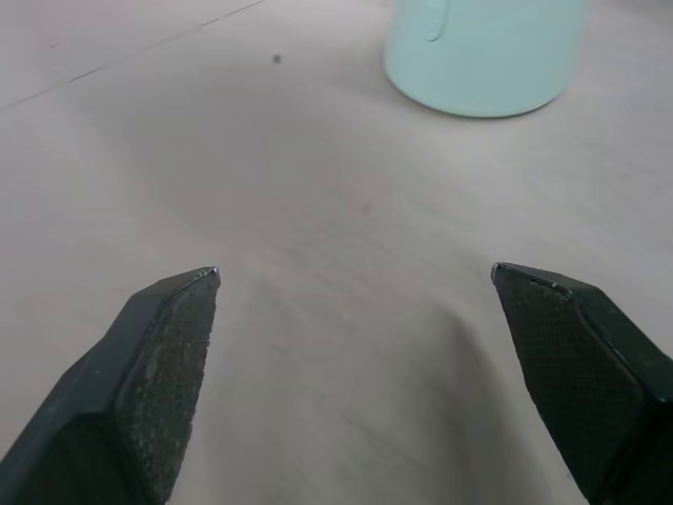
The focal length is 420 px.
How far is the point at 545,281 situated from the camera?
0.267 feet

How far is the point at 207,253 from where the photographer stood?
13.7 cm

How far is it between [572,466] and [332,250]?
0.087 metres

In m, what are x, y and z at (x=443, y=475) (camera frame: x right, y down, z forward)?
(0.025, 0.051, 0.095)

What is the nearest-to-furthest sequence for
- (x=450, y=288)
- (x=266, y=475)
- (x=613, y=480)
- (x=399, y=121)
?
1. (x=613, y=480)
2. (x=266, y=475)
3. (x=450, y=288)
4. (x=399, y=121)

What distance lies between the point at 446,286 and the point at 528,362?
1.65 inches

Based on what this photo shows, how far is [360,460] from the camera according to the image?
9.8 centimetres

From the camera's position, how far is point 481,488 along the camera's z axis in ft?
0.302

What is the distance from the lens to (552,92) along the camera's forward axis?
0.174m

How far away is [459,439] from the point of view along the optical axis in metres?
0.099

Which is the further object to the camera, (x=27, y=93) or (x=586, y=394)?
(x=27, y=93)

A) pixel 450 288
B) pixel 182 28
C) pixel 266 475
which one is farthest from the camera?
pixel 182 28

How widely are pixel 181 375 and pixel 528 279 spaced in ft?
0.234

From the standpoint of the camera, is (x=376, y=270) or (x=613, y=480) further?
(x=376, y=270)

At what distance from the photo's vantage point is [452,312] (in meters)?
0.120

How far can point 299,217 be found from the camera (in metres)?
0.146

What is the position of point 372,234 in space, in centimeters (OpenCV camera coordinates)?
(1.2, -0.6, 14.0)

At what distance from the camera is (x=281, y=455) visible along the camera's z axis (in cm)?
9.9

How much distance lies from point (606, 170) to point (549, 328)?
10.8 cm

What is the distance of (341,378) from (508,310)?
46 millimetres

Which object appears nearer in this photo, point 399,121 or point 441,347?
point 441,347

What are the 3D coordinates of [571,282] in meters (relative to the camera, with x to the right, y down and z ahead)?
(0.045, 0.006, 0.079)

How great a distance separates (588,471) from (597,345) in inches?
0.84
